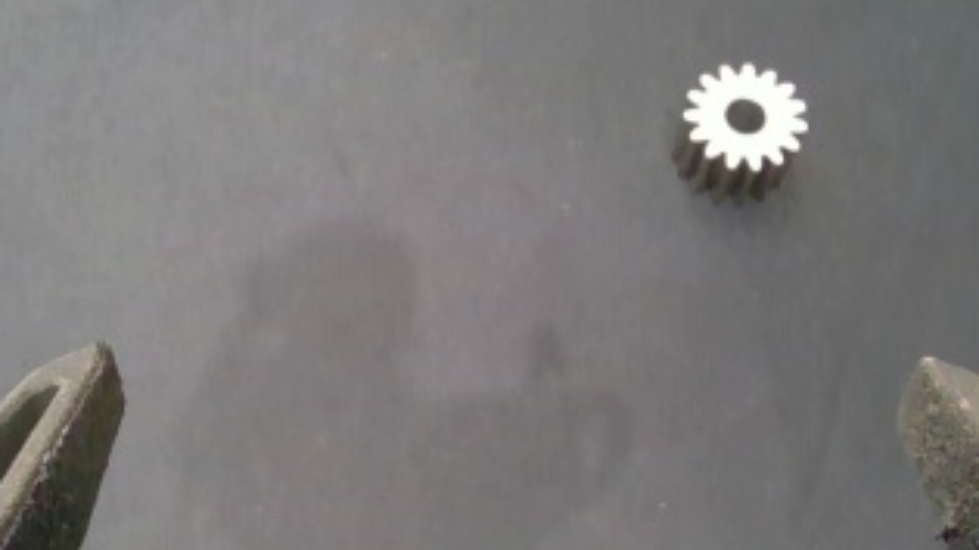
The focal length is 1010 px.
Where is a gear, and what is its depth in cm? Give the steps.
Location: (744, 119)
Opposite edges: (718, 198), (759, 74)
Size in the image = sqrt((759 - 718)^2 + (198 - 74)^2) = 131 px
Real size: about 4.6 cm
Distance = focal length * real size / size in the image = 1010 * 4.6 / 131 = 35.5 cm
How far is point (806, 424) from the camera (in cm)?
34.8
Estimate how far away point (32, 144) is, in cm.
39.0
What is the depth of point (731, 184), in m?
0.366
